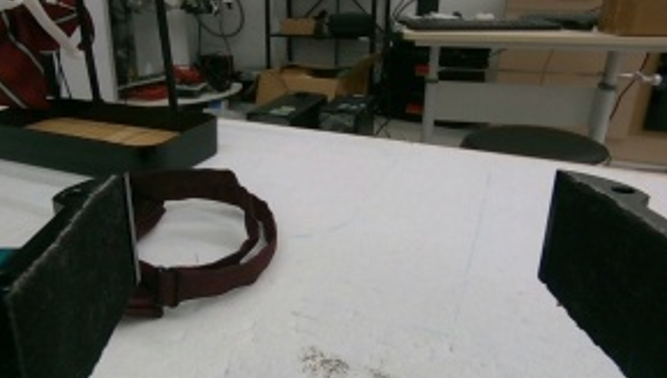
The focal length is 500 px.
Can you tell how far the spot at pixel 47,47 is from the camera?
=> 432mm.
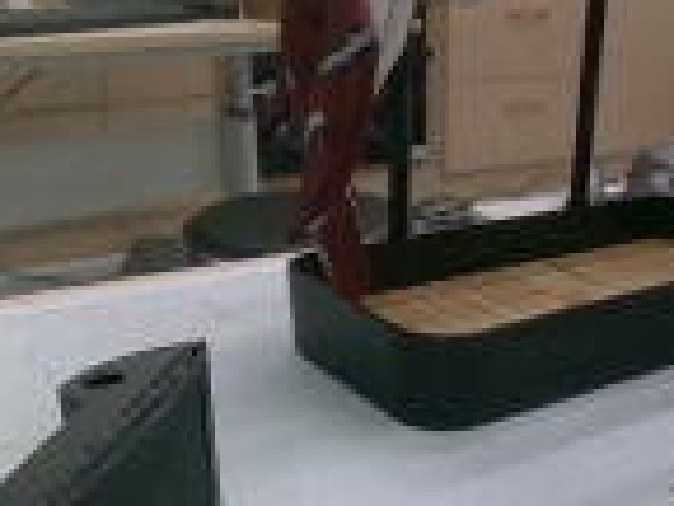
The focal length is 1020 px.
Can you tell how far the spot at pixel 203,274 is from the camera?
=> 443mm.
